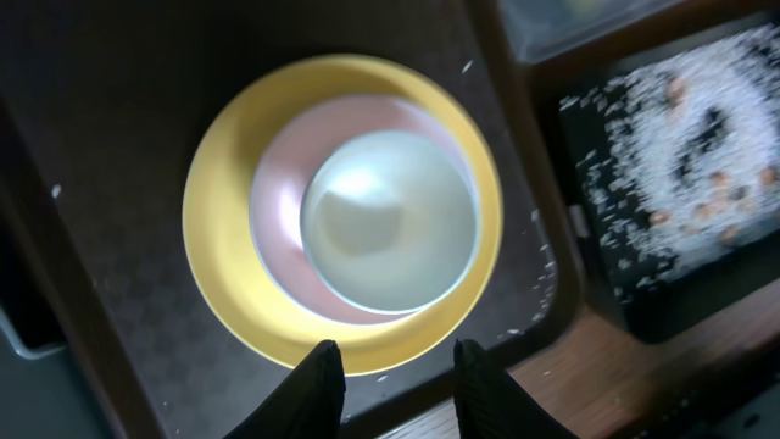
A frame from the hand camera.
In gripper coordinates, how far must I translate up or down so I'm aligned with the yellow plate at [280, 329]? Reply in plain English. In the gripper frame, the vertical correction needed to align with the yellow plate at [280, 329] is 90 mm down.
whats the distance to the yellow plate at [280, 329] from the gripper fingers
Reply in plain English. From the fingertips, the distance to the yellow plate at [280, 329] comes to 159 mm.
